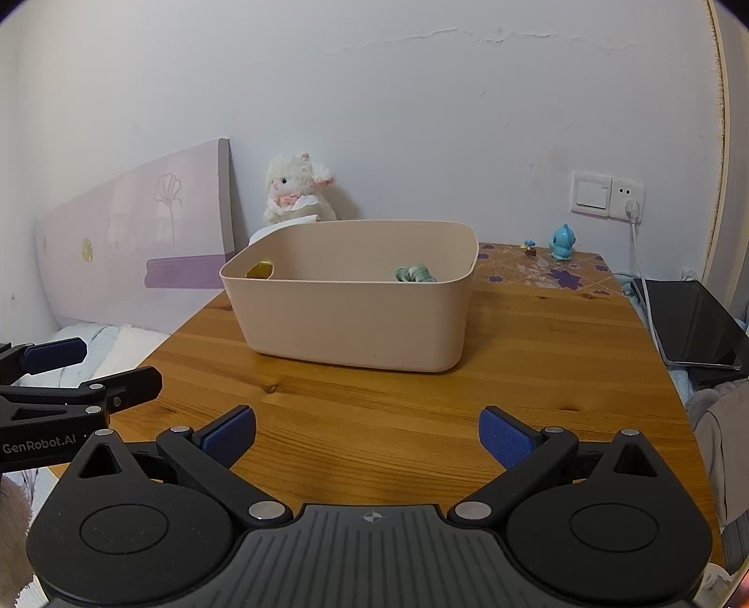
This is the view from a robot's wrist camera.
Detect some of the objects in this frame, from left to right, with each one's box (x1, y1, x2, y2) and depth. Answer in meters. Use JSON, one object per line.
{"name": "pink headboard", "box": [36, 139, 234, 333], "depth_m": 0.877}
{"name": "yellow object", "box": [82, 238, 93, 263], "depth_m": 0.991}
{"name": "beige plastic storage bin", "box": [220, 220, 478, 372], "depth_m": 0.332}
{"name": "yellow object", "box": [246, 260, 274, 279], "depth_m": 0.506}
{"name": "white plush toy", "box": [264, 153, 337, 225], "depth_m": 0.647}
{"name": "teal rope toy", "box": [395, 264, 437, 282], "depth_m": 0.426}
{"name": "blue figurine", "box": [549, 223, 576, 261], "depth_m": 0.594}
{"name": "white light switch", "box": [571, 172, 611, 217], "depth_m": 0.571}
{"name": "white wall socket", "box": [608, 178, 645, 224], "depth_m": 0.541}
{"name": "white charging cable", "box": [625, 200, 660, 352], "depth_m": 0.531}

